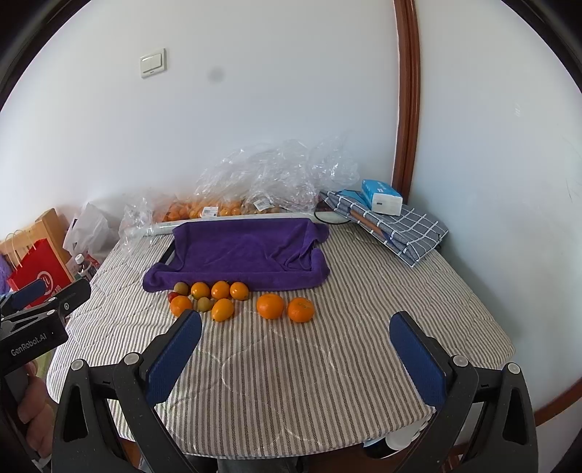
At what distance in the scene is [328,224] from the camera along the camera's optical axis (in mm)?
597

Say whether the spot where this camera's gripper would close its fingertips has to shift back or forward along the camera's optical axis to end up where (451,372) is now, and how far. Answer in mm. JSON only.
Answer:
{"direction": "back", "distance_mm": 71}

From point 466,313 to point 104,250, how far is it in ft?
3.417

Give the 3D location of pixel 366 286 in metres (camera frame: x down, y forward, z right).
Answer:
(0.074, 0.405, 0.135)

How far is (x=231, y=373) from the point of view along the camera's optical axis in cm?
26.8

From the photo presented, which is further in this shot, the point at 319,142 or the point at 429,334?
the point at 319,142

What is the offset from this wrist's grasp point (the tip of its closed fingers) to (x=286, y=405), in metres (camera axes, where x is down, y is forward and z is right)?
(0.162, 0.102, -0.012)

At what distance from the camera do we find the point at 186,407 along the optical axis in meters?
0.216

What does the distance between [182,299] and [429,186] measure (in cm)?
72.9

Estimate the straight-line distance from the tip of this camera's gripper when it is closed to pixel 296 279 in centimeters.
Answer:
26.0

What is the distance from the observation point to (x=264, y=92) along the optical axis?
1.792 ft

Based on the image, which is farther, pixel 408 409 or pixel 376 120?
pixel 376 120

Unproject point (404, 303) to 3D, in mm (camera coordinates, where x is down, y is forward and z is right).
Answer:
(101, 361, 198)

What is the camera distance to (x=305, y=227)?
1.759 feet

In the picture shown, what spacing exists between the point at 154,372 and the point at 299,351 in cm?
26.6

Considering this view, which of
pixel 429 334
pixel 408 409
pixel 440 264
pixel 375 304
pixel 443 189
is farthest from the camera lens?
pixel 443 189

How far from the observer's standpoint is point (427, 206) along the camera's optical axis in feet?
2.061

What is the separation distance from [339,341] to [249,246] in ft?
0.978

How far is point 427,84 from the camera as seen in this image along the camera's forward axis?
1.549 ft

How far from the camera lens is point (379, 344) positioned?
0.301 metres

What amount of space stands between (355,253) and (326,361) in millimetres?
268

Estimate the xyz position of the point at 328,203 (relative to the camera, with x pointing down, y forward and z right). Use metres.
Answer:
(-0.121, 0.602, 0.093)

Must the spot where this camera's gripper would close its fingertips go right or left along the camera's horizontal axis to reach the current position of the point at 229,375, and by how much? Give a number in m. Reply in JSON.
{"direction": "left", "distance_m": 0.090}

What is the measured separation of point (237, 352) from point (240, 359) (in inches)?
0.53

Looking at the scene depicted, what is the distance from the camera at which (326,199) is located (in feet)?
1.991

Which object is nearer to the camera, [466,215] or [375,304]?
[375,304]

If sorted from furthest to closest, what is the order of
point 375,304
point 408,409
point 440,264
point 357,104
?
point 357,104
point 440,264
point 375,304
point 408,409
